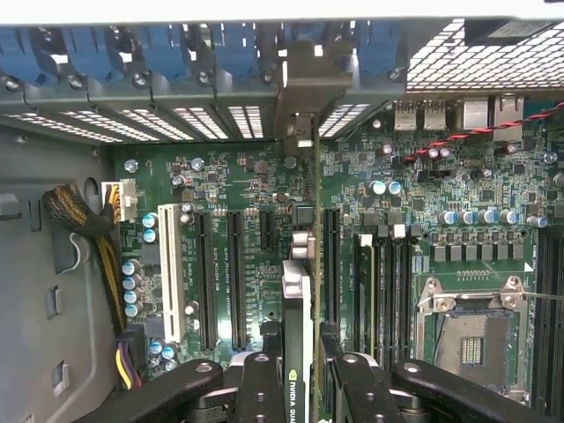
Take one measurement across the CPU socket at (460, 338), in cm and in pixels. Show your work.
Real span ~ 7.7 cm
Edges: (414, 340), (526, 337)
Span in the image = sqrt((526 - 414)**2 + (340 - 337)**2) = 112 px
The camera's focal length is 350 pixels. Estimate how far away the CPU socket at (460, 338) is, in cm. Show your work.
Depth = focal length * real span / span in the image = 350 * 7.7 / 112 = 24.1 cm
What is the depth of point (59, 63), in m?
0.106
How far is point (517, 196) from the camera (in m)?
0.226
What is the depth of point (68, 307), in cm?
17.7
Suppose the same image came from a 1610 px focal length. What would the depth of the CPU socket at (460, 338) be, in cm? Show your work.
Depth = focal length * real span / span in the image = 1610 * 7.7 / 112 = 110.7 cm
